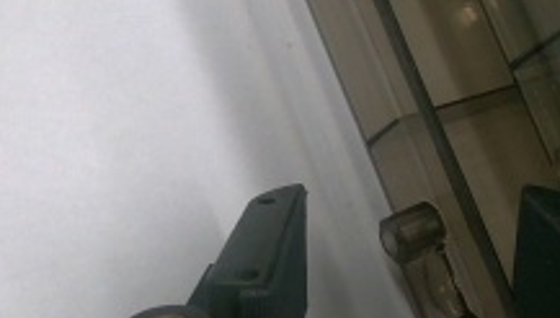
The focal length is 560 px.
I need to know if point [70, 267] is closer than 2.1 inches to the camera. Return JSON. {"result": false}
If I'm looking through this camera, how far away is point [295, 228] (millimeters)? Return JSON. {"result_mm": 90}
